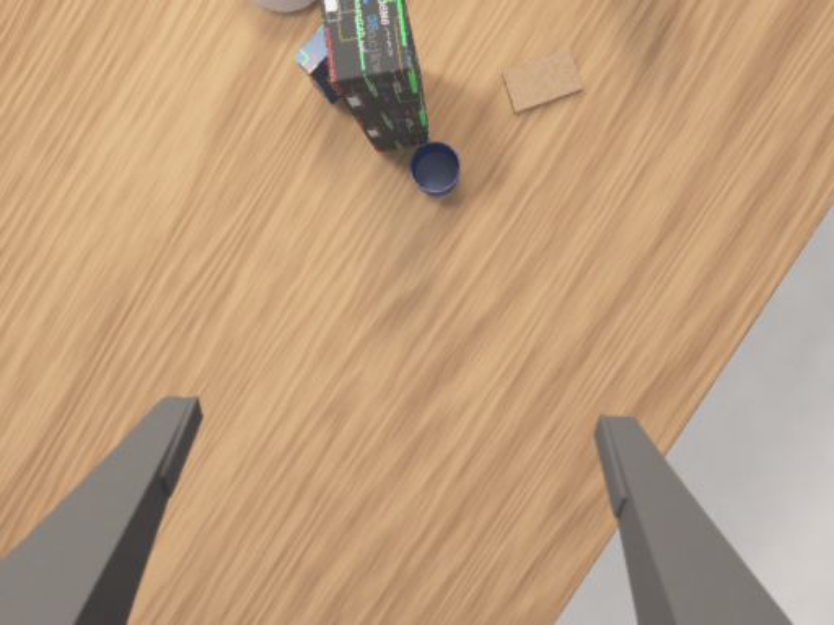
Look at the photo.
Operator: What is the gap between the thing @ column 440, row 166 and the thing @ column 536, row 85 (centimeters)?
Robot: about 6.2 cm
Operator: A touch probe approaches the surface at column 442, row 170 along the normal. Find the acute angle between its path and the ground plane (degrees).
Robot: about 90°
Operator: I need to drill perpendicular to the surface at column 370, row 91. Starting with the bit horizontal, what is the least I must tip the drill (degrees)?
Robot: about 0°
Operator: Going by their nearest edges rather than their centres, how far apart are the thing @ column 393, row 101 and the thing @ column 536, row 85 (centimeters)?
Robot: about 6.7 cm
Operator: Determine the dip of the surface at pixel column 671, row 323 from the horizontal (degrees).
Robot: about 0°
